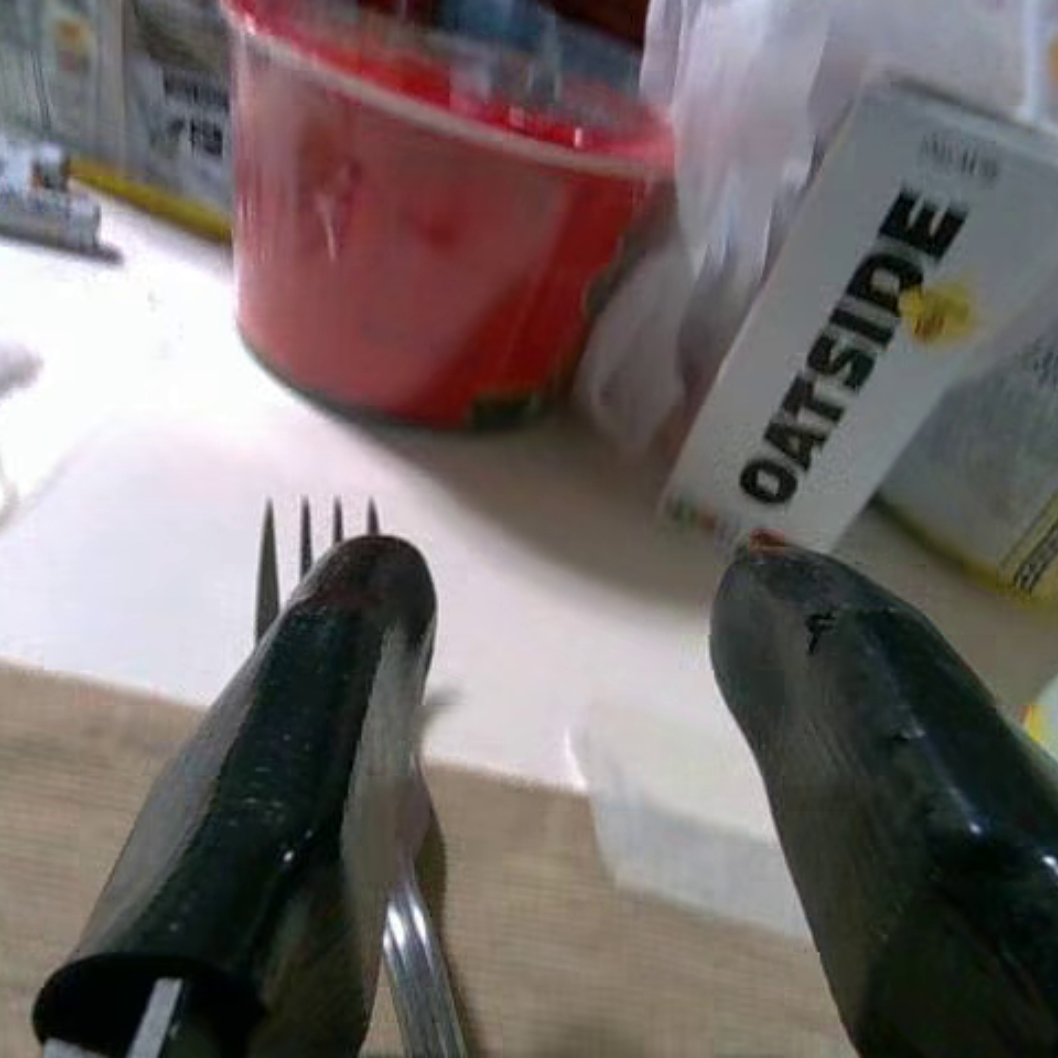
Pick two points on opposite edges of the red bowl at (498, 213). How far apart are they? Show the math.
Actual size ≈ 11.5 cm
Edge pixels: (234, 213), (666, 213)
Apparent size = 666 - 234 = 432 px
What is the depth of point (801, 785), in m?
0.077
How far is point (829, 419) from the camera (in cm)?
20.8
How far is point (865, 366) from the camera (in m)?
0.197
